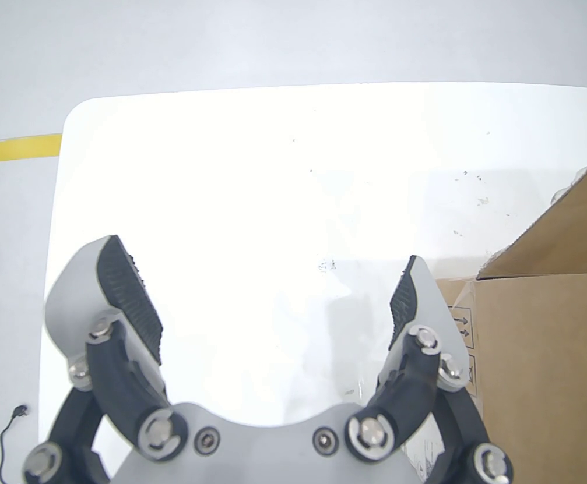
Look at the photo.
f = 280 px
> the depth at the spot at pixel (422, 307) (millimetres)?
100
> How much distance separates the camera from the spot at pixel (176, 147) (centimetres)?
41.3
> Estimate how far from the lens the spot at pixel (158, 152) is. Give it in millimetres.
409
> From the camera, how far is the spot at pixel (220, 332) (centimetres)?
34.2
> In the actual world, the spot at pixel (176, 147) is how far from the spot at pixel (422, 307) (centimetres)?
42.2
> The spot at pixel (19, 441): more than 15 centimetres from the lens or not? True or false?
True
